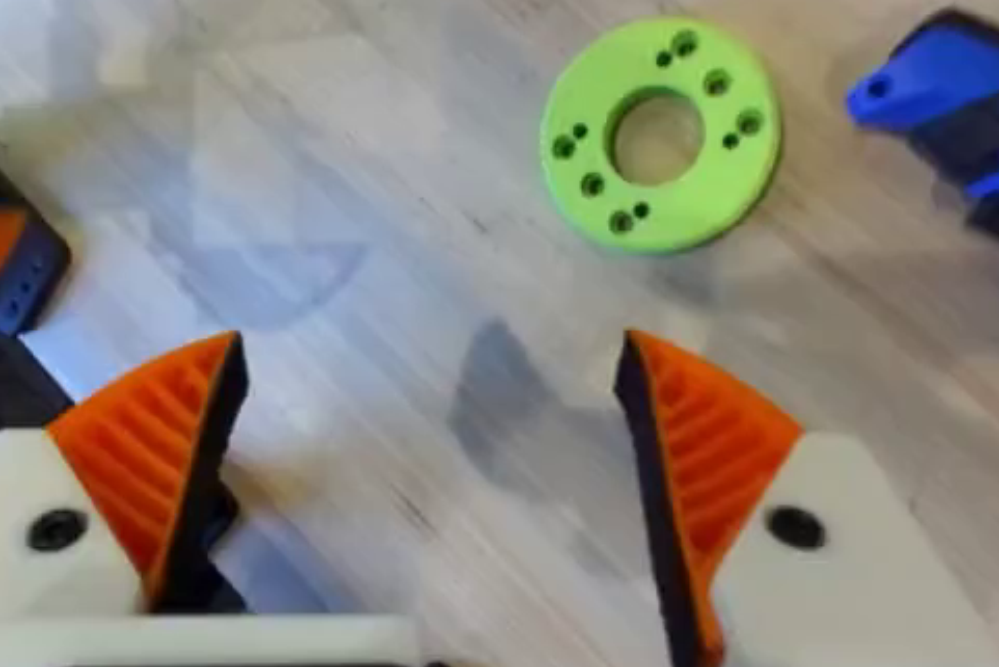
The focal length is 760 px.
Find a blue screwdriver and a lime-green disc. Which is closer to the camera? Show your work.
Blue screwdriver: at (968, 109), depth ≈ 24.1 cm
Lime-green disc: at (663, 136), depth ≈ 30.5 cm
Compare the depths: 24.1 < 30.5
Closer: blue screwdriver
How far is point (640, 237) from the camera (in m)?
0.297
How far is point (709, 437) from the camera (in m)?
0.144
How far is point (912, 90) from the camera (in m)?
0.248
